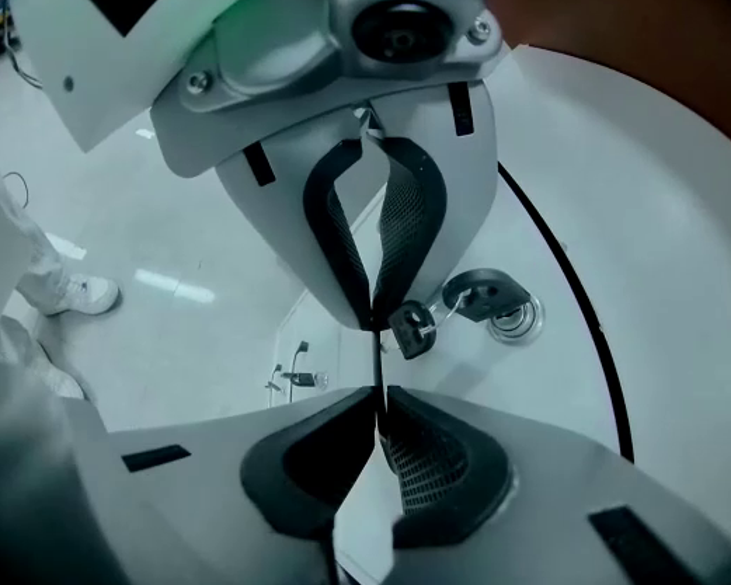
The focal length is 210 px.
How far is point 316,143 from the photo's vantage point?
0.230ft

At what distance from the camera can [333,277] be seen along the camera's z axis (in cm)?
11.0

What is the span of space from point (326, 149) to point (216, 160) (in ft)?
0.144

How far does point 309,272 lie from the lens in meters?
0.109

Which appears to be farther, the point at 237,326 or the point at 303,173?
the point at 237,326

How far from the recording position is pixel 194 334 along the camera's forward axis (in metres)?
0.528

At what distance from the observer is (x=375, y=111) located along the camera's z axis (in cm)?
6.3

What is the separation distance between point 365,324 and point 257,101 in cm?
12.1

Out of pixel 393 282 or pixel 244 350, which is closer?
pixel 393 282

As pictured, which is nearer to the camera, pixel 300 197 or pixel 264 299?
pixel 300 197

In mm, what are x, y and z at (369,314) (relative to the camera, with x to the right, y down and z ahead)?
(2, 14, 127)

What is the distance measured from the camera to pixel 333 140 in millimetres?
70

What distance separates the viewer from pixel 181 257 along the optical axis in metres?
0.575

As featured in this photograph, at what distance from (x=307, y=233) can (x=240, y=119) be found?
0.055 m

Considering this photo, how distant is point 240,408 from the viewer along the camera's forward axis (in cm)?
50.2

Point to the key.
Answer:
(410, 328)

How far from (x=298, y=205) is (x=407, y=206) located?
5.3 centimetres

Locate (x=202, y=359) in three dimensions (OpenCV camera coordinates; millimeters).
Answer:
(-461, 191, 515)
